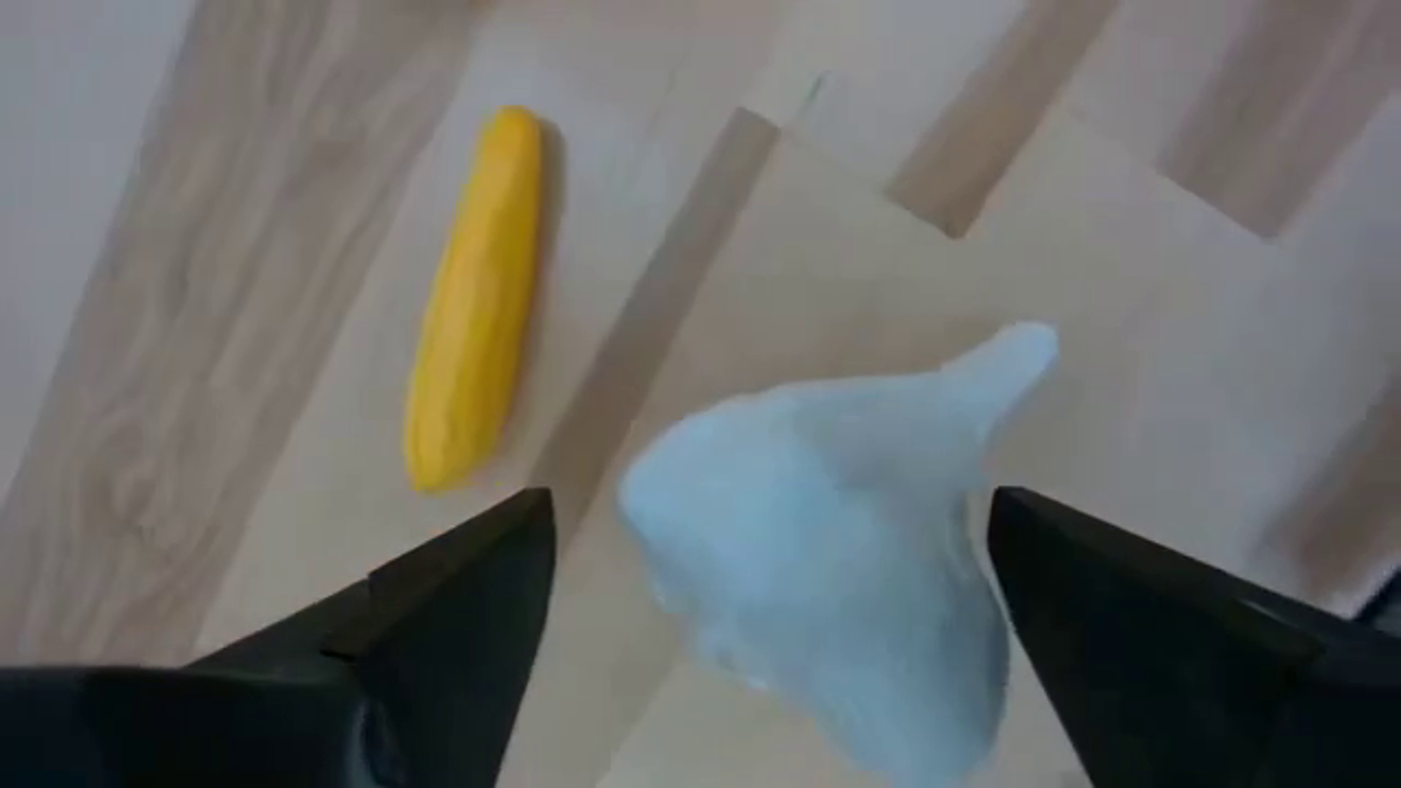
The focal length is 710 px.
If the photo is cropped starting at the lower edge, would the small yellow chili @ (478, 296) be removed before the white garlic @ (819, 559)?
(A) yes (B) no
B
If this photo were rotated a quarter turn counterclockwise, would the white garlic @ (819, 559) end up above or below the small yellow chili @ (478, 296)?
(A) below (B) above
B
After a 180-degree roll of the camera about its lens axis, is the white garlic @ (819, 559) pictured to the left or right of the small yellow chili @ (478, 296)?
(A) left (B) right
A
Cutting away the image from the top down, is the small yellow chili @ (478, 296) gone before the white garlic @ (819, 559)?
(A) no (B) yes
B
